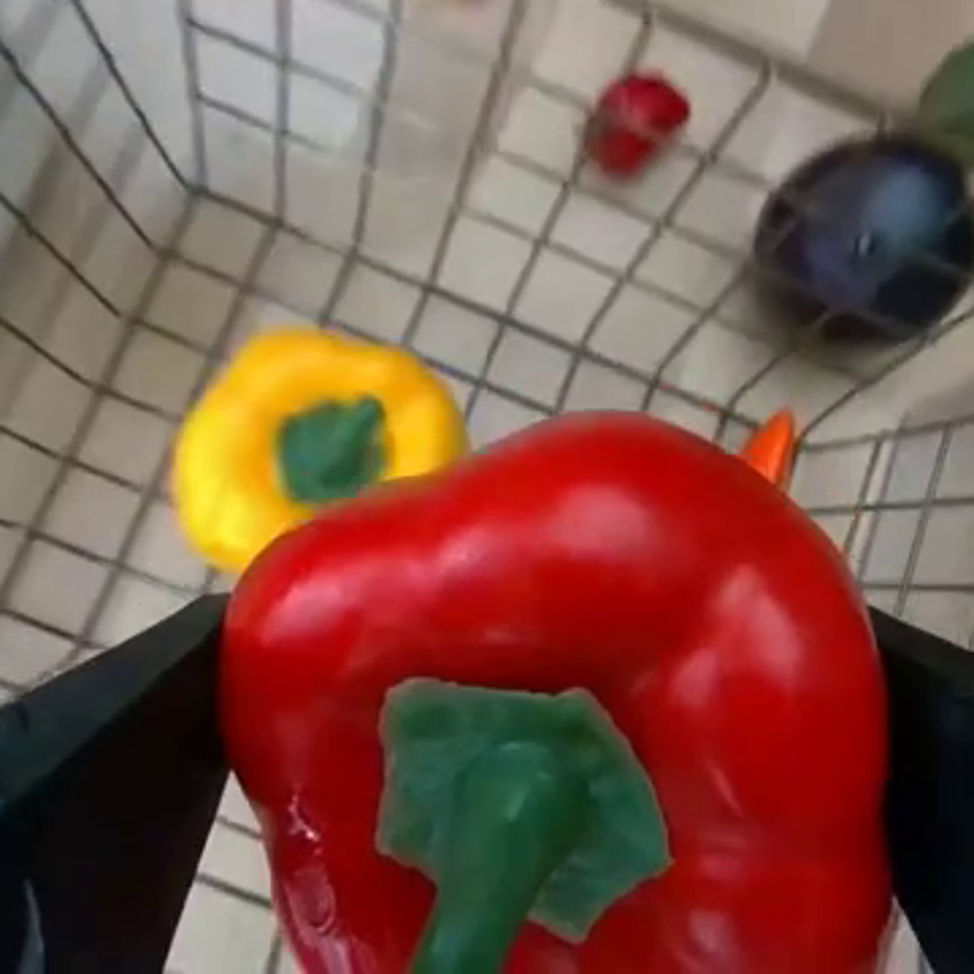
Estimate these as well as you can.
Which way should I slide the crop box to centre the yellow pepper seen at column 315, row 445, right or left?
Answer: left
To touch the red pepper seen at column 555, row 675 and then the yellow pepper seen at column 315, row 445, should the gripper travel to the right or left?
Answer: left
